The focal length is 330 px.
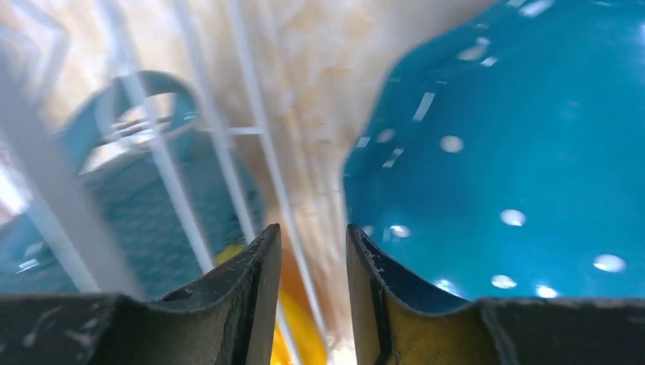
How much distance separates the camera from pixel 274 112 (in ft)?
0.574

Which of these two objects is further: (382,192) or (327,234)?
(327,234)

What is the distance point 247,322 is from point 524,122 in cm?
10.8

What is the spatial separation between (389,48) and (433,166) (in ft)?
0.167

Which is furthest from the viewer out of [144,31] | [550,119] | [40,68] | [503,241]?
[40,68]

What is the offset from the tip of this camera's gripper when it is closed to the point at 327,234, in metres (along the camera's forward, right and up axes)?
(0.049, 0.007, -0.009)

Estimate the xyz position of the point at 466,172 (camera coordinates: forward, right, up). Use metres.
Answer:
(0.129, 0.056, 0.005)

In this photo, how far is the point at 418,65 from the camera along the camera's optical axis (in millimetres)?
112

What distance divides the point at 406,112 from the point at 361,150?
0.073 ft

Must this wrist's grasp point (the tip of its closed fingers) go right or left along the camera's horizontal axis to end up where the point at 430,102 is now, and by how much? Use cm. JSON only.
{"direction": "right", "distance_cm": 4.4}

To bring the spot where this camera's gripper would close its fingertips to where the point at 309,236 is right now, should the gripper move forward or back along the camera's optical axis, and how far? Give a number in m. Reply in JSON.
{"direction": "forward", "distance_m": 0.058}

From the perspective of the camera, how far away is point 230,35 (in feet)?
0.546

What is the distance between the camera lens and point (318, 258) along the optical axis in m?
0.212

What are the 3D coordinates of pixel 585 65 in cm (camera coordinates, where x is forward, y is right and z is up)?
(9.8, 7.9, 3.6)

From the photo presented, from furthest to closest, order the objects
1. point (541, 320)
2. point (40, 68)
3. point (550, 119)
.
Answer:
point (40, 68) → point (550, 119) → point (541, 320)

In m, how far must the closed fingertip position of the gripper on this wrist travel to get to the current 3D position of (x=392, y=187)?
0.040

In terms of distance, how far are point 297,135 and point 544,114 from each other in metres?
0.110

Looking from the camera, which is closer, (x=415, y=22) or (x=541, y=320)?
(x=541, y=320)

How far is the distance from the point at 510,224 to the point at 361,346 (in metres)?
0.077

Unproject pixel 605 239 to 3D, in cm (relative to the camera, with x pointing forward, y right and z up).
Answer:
(11.5, 10.0, -2.0)

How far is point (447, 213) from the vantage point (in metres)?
0.140

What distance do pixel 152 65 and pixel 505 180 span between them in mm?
209

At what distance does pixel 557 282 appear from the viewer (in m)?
0.130

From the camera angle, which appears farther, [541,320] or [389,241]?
[389,241]

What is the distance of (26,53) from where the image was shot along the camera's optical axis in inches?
11.00

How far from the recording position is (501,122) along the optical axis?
115 millimetres

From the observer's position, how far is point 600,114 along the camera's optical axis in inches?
3.99
